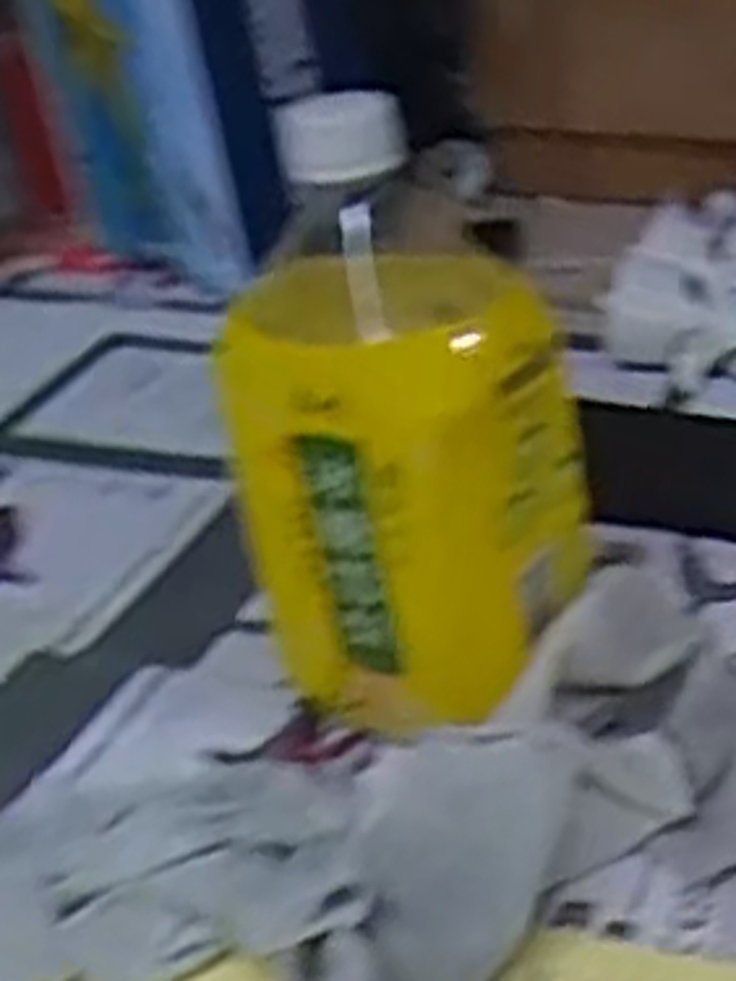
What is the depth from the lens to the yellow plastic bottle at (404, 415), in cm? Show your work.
Opposite edges: (335, 92), (460, 725)
True span across the view ≈ 20.2 cm
Apparent span = √((460 - 335)² + (725 - 92)²) = 645 px
Focal length ≈ 1630 px
Depth = focal length · true span / apparent span = 1630 · 20.2 / 645 = 51.0 cm
